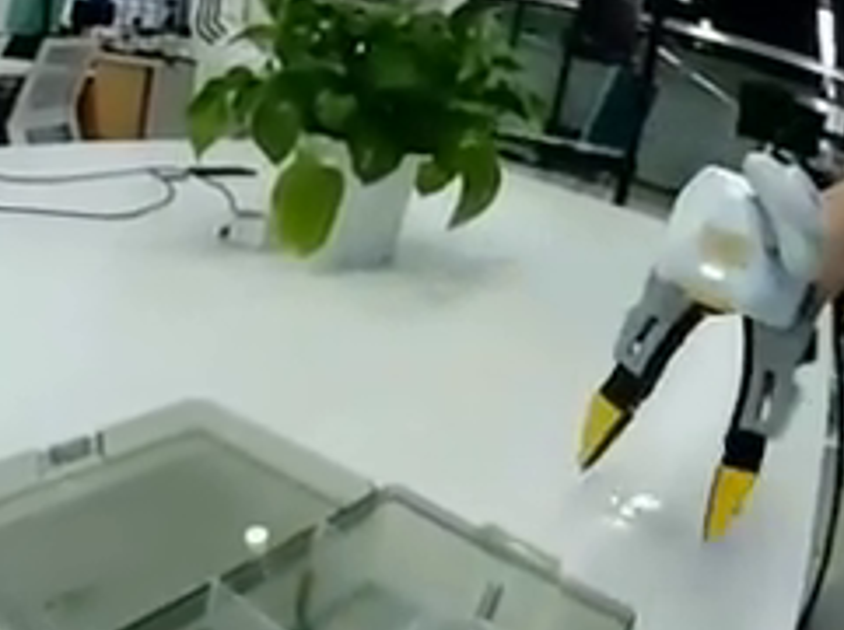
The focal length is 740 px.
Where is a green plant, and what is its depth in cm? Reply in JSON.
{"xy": [390, 78], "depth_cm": 64.4}
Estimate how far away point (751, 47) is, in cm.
454.2
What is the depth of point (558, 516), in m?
0.394
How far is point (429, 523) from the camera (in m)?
0.292
